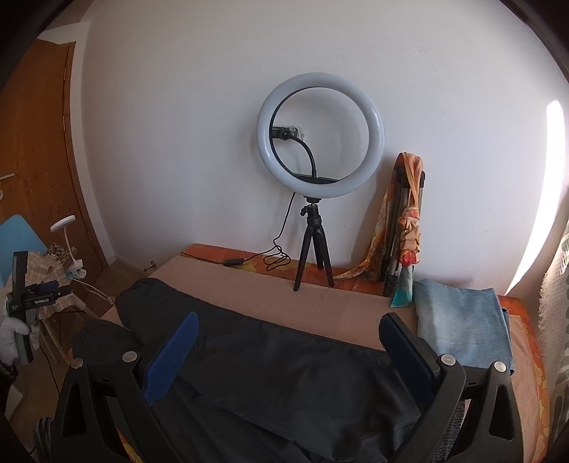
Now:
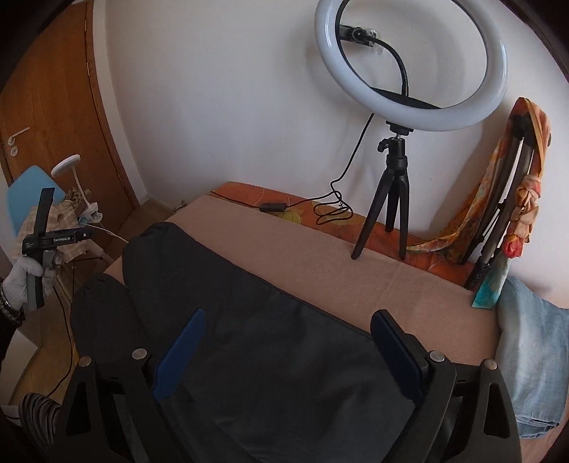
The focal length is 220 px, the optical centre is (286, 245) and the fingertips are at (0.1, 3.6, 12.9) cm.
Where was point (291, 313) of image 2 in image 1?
[256, 329]
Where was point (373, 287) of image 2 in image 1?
[311, 306]
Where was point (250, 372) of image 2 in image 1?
[233, 367]
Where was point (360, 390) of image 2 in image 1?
[311, 367]
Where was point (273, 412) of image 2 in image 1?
[254, 388]
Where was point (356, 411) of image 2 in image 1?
[310, 380]
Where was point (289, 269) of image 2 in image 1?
[251, 303]
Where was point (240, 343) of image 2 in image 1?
[223, 352]
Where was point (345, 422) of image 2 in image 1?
[304, 388]
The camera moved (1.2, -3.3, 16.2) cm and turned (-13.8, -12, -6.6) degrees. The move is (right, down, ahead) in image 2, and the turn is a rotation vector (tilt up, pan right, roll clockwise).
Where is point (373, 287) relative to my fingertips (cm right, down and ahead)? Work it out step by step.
Match in image 1: (311, 306)
Lens distortion: small
Corrected for the turn = (311, 306) rotated by (13.8, 12, 6.6) degrees = (353, 258)
Parallax in y = 258 - 287 = -29 px
Pixels from centre = 258 - 245 = 13 px
Depth = (focal length · move down - pixels from centre · move ahead) / parallax = (220 · (-3.3) - 13 · 16.2) / (-29) = (-726 - 210.6) / (-29) = -936.6 / (-29) = 32.3 cm
Right of the camera ≈ 13.7 cm
Down from the camera ≈ 6.7 cm
Offset = (right, down, depth) - fingertips = (13.7, 6.7, 32.3) - (0.1, 3.6, 12.9) = (13.6, 3.1, 19.4) cm
Between the fingers? no
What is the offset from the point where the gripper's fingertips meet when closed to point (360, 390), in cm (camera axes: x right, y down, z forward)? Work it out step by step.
Match in image 1: (311, 367)
Lens distortion: too large to triangulate
Depth ≈ 20.4 cm
Right of the camera ≈ 8.7 cm
Down from the camera ≈ 16.8 cm
Offset = (right, down, depth) - fingertips = (8.7, 16.8, 20.4) - (0.1, 3.6, 12.9) = (8.6, 13.2, 7.5) cm
Between the fingers? no
